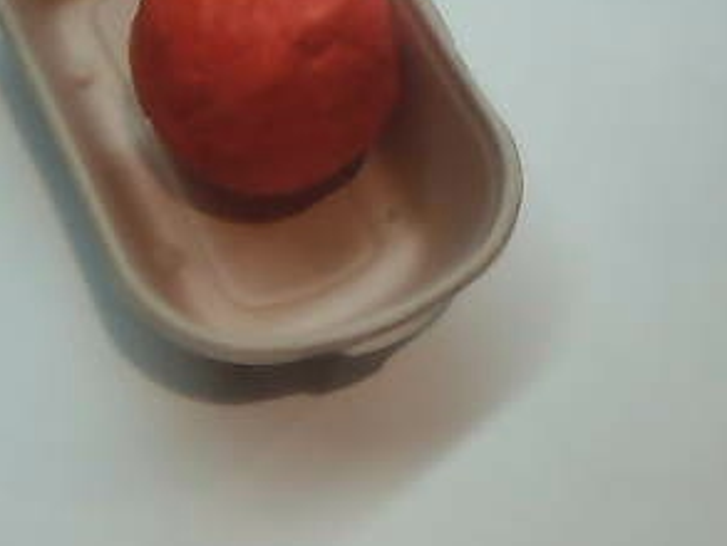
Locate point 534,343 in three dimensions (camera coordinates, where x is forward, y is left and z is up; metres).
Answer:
(0.334, -0.050, -0.021)

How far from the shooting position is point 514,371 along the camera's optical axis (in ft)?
1.082

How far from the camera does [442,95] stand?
314 mm

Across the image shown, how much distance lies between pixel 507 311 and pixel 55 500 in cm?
14.0

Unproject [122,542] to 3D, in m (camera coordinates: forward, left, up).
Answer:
(0.295, 0.064, -0.072)

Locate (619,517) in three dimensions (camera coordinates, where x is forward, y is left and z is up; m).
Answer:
(0.315, -0.070, -0.067)

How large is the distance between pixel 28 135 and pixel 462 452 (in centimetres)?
16.3

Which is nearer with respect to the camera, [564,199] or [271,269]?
[271,269]

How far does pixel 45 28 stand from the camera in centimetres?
34.4

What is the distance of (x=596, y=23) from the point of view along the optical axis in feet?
1.264

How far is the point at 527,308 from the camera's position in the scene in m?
0.339

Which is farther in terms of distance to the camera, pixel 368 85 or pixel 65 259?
pixel 65 259

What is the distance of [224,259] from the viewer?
33.0 centimetres

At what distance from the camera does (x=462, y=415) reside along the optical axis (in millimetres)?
322

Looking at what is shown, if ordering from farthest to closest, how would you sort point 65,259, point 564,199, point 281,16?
point 564,199, point 65,259, point 281,16

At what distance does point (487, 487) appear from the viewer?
314 millimetres

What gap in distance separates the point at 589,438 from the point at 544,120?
0.346 feet

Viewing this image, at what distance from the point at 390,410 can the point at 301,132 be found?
0.276 ft

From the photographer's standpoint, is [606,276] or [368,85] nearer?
[368,85]

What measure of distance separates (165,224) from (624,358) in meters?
0.141

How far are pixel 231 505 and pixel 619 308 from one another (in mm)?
129

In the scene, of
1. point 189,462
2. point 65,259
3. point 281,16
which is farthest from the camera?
point 65,259

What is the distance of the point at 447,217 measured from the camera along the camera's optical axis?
0.322 meters
